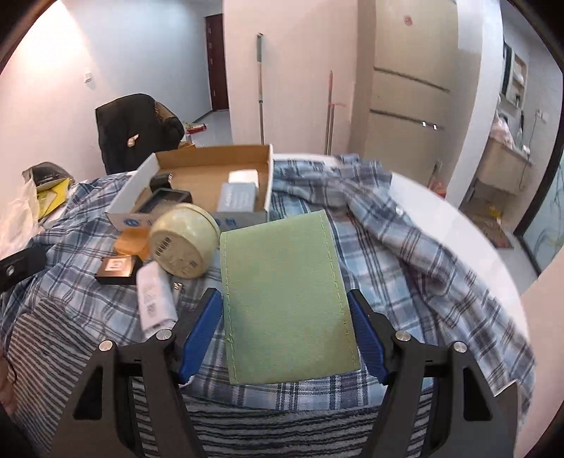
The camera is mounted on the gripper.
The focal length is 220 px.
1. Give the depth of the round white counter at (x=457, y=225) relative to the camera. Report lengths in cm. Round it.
29 centimeters, roughly.
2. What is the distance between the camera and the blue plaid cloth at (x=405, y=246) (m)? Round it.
That's 0.22 meters.
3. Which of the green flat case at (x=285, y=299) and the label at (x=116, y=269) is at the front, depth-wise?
the green flat case
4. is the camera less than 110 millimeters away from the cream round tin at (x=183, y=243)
no
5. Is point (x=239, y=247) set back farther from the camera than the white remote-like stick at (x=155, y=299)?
no
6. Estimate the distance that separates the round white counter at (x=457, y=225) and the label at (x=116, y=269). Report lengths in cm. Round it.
Approximately 52 centimeters.
